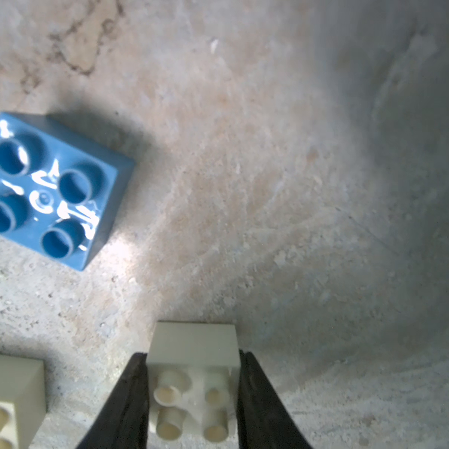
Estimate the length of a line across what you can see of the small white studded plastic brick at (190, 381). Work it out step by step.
True size ≈ 2.9 cm
Edges: (149, 380), (238, 384)
Size in pixels = √((238 - 149)² + (384 - 380)²) = 89 px
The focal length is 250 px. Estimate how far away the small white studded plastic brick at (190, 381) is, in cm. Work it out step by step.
Distance = focal length × true size / size in pixels = 250 × 2.9 / 89 = 8.1 cm
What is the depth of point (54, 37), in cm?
7.0
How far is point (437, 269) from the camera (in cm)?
9.3
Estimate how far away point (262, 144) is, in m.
0.08
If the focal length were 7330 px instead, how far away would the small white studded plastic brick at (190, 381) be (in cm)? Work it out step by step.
Distance = focal length × true size / size in pixels = 7330 × 2.9 / 89 = 238.8 cm
